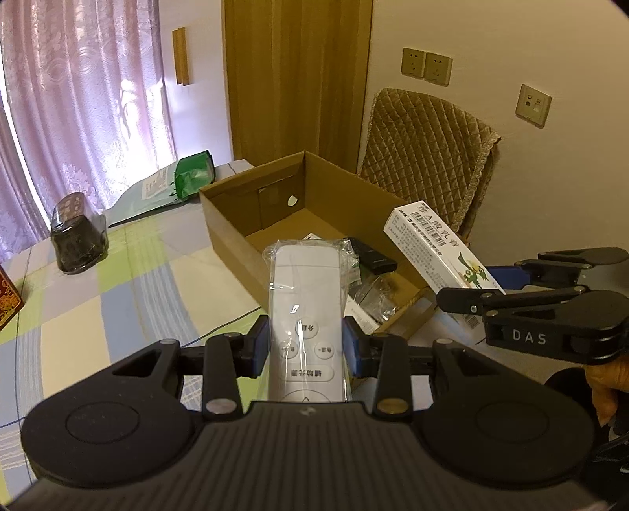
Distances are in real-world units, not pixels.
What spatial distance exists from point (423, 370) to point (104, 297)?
507mm

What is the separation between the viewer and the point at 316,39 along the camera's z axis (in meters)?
0.674

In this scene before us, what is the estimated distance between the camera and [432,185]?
77.1 cm

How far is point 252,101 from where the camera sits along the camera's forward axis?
2.260 feet

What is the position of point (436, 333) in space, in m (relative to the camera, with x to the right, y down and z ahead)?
(0.184, 0.119, 0.382)

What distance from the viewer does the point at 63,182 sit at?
3.467ft

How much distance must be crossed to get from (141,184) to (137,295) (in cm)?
31.8

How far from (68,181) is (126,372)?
61.71 inches

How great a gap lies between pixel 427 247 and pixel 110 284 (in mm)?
498

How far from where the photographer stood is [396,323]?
0.860 ft

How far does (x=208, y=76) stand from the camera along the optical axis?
0.692 meters

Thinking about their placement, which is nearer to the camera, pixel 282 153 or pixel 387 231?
pixel 387 231

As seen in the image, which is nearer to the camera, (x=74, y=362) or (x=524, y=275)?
(x=524, y=275)

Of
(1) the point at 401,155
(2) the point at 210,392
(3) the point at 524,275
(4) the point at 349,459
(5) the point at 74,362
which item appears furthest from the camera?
(1) the point at 401,155

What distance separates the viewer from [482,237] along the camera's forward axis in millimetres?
781

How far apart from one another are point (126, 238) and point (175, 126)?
3.239 ft

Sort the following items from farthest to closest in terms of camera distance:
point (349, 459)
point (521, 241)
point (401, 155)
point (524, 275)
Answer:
point (401, 155)
point (521, 241)
point (524, 275)
point (349, 459)

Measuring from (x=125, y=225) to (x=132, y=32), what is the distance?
1.063 m

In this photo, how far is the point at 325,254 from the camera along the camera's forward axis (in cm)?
17.4

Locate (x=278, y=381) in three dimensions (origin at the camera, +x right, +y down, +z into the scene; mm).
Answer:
(-14, 64, 133)

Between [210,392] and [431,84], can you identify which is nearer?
[210,392]

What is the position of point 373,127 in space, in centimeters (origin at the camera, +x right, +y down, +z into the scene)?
(20.9, -39.5, 86.6)

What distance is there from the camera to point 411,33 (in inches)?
25.61
